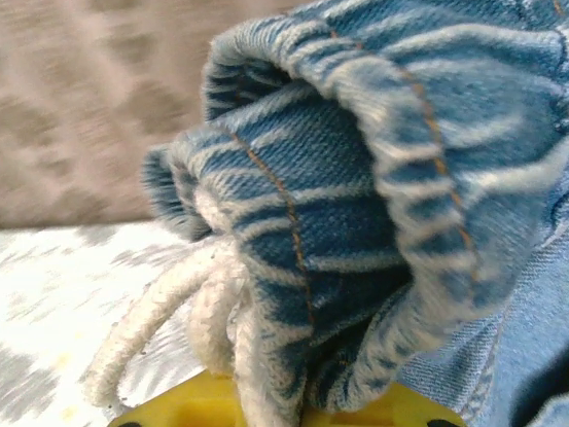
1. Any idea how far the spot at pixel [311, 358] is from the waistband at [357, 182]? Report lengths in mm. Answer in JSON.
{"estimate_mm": 31}
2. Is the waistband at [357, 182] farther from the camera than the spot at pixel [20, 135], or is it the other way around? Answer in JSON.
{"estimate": "spot at pixel [20, 135]"}
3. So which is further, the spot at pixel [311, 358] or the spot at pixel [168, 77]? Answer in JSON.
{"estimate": "spot at pixel [168, 77]"}
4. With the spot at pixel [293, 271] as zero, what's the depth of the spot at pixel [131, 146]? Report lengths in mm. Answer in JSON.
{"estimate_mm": 391}
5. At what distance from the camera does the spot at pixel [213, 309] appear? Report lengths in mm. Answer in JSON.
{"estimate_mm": 66}
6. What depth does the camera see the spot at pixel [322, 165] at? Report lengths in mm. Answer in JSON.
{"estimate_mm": 62}
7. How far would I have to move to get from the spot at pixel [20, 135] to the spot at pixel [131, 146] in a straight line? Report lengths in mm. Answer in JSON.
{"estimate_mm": 115}
